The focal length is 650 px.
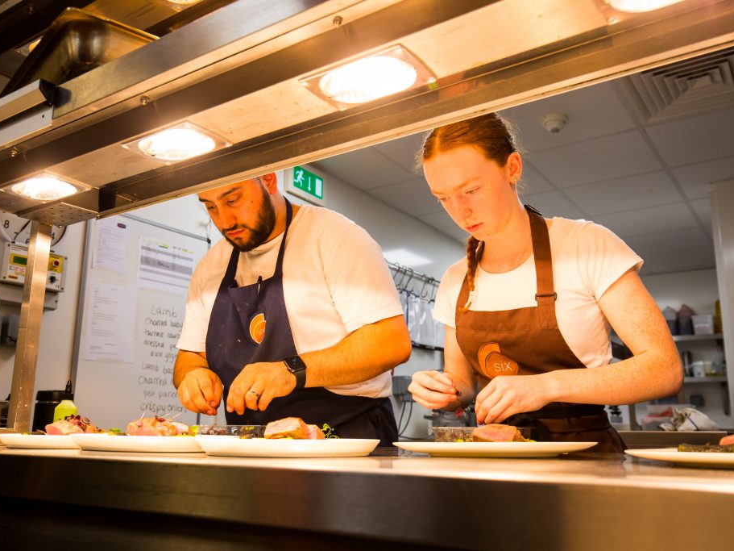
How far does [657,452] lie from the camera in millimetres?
912

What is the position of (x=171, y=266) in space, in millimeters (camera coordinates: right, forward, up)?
(-1085, 3630, 49)

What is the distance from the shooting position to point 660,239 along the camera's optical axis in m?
6.61

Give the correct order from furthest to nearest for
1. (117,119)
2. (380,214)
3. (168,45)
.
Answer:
(380,214) → (117,119) → (168,45)

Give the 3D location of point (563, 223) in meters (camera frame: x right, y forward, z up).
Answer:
(0.55, 1.81, 0.14)

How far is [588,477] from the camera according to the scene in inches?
27.5

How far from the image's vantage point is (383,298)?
6.54ft

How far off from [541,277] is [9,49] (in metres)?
2.39

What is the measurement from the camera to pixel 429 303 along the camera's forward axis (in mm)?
6005

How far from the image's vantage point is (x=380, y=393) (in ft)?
6.87

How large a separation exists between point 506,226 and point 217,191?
94 centimetres

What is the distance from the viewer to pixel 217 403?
192 centimetres

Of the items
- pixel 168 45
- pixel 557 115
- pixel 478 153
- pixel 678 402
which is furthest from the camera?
pixel 678 402

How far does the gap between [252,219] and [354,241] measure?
355 millimetres

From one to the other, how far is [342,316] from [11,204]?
101 cm

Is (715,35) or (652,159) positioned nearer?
(715,35)

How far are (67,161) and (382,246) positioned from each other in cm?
395

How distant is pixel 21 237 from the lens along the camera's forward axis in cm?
291

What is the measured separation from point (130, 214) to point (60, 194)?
1.64 metres

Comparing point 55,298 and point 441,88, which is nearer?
point 441,88

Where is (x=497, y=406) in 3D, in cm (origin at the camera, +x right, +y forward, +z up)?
(26, 131, -26)

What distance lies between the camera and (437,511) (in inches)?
29.0
